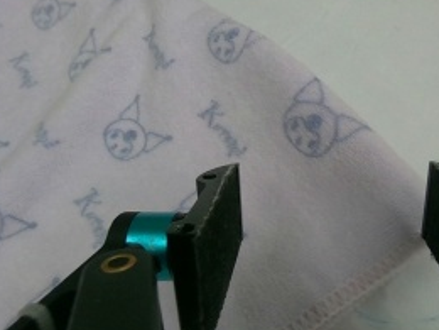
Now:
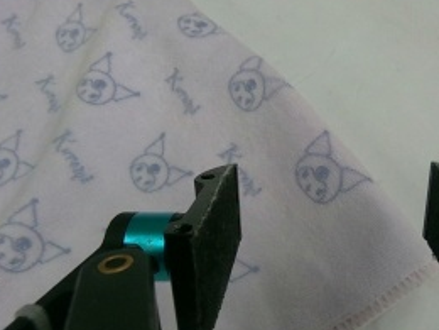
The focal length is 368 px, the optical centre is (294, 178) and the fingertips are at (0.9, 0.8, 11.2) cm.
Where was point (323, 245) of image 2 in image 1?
[319, 204]
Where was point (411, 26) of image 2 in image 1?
out of view
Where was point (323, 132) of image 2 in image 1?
[313, 79]
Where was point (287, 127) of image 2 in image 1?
[272, 74]
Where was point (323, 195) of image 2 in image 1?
[316, 147]
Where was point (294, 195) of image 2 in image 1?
[283, 150]
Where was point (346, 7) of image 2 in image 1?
out of view
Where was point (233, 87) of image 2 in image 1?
[212, 38]
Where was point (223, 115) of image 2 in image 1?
[202, 71]
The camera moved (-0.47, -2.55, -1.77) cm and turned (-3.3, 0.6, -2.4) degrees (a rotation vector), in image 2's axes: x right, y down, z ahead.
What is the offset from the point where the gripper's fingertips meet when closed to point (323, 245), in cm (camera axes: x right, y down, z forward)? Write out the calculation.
Match in image 1: (319, 204)
Lens distortion: small
With the camera's turn undone = (319, 204) rotated by (3.3, -0.6, 2.4) degrees = (314, 184)
Shift in y = 184 − 245 = -61 px
Pixels from centre = 184 − 178 = 6 px
Depth = (focal length × move down − pixels from centre × move ahead) / shift = (368 × (-2.55) − 6 × (-1.77)) / (-61) = (-938.4 − (-10.62)) / (-61) = -927.78 / (-61) = 15.2 cm
Right of the camera = (x − centre x) × depth / focal length = (323 − 294) × 15.2 / 368 = 1.2 cm
Down from the camera = (y − centre y) × depth / focal length = (245 − 178) × 15.2 / 368 = 2.8 cm
Offset = (right, down, depth) − fingertips = (1.2, 2.8, 15.2) − (0.9, 0.8, 11.2) = (0.3, 2.0, 4.0) cm
Between the fingers? no
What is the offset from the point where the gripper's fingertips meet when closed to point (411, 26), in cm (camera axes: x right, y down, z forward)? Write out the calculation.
Match in image 1: out of view, so can't triangulate
Estimated depth ≈ 20.9 cm
Right of the camera = (x − centre x) × depth / focal length = (411 − 294) × 20.9 / 368 = 6.6 cm
Down from the camera = (y − centre y) × depth / focal length = (26 − 178) × 20.9 / 368 = -8.6 cm
Offset = (right, down, depth) − fingertips = (6.6, -8.6, 20.9) − (0.9, 0.8, 11.2) = (5.7, -9.4, 9.7) cm
Between the fingers? no
